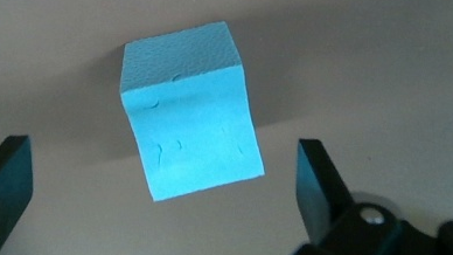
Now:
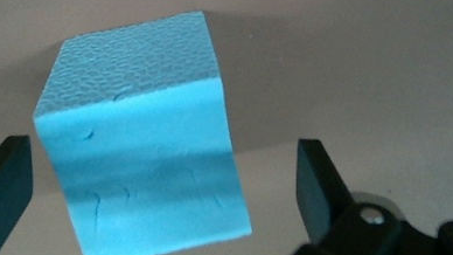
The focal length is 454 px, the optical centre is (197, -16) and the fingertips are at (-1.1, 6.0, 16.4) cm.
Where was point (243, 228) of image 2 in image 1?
[258, 171]
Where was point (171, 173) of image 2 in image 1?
[209, 131]
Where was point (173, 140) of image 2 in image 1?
[211, 108]
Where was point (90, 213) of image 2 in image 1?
[155, 159]
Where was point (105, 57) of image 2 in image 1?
[160, 54]
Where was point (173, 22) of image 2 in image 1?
[205, 29]
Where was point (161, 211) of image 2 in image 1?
[203, 158]
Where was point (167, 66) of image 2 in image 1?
[205, 58]
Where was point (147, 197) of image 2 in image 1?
[193, 148]
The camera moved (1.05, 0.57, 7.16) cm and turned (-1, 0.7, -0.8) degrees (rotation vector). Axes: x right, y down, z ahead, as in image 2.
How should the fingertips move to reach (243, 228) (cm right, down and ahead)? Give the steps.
Same point in image 1: (258, 171)
Lens distortion: small
Without the rotation = (258, 171) rotated by (1, -0.7, 0.8) degrees = (249, 162)
Shift in y = 162 - 228 = -66 px
Pixels from centre = 162 - (-16) = 178 px
Depth = (focal length · move down - pixels from centre · move ahead) / shift = (454 · 0.57 - 178 · 7.16) / (-66) = (258.78 - 1274.48) / (-66) = -1015.7 / (-66) = 15.4 cm
Right of the camera = (x - centre x) · depth / focal length = (243 - 197) · 15.4 / 454 = 1.6 cm
Down from the camera = (y - centre y) · depth / focal length = (228 - (-16)) · 15.4 / 454 = 8.3 cm
Offset = (right, down, depth) - fingertips = (1.6, 8.3, 15.4) - (-1.1, 6.0, 16.4) = (2.7, 2.3, -1.0) cm
Between the fingers? no
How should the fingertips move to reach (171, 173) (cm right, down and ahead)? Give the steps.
Same point in image 1: (209, 131)
Lens distortion: small
Without the rotation = (209, 131) rotated by (1, -0.7, 0.8) degrees = (201, 122)
Shift in y = 122 - 173 = -51 px
Pixels from centre = 122 - (-16) = 138 px
Depth = (focal length · move down - pixels from centre · move ahead) / shift = (454 · 0.57 - 138 · 7.16) / (-51) = (258.78 - 988.08) / (-51) = -729.3 / (-51) = 14.3 cm
Right of the camera = (x - centre x) · depth / focal length = (171 - 197) · 14.3 / 454 = -0.8 cm
Down from the camera = (y - centre y) · depth / focal length = (173 - (-16)) · 14.3 / 454 = 6.0 cm
Offset = (right, down, depth) - fingertips = (-0.8, 6.0, 14.3) - (-1.1, 6.0, 16.4) = (0.3, 0.0, -2.1) cm
Between the fingers? yes
